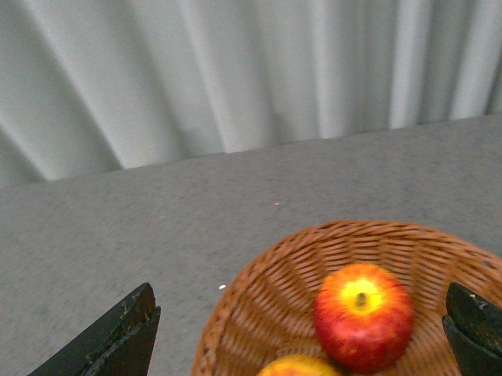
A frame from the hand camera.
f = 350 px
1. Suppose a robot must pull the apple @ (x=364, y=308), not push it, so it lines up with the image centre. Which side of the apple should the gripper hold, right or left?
left
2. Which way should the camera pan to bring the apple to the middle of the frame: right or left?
right
